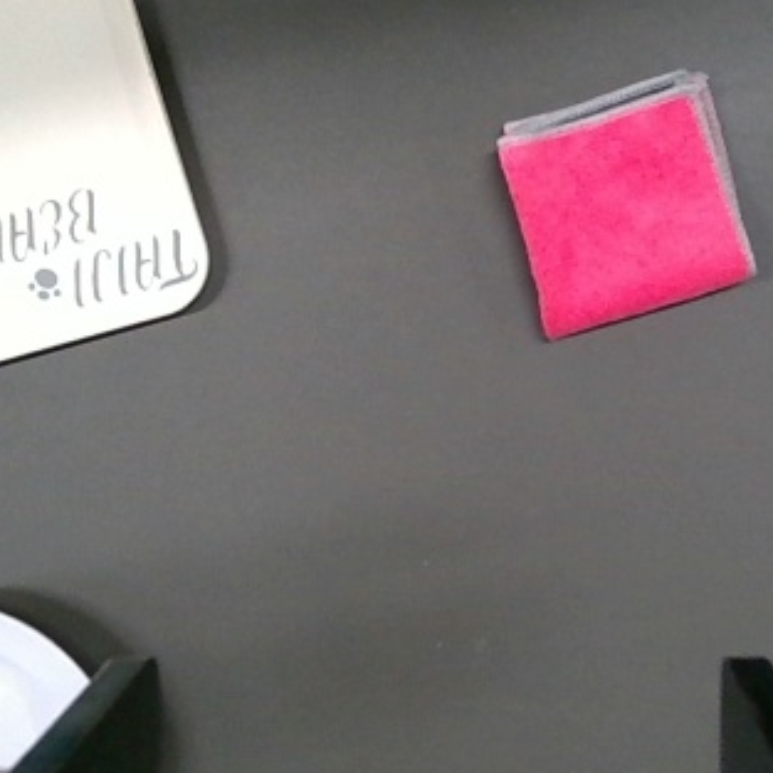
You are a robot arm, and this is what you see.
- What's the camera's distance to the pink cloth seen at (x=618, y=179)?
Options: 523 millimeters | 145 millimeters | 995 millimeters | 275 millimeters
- 523 millimeters
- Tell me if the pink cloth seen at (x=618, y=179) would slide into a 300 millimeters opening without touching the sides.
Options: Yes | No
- Yes
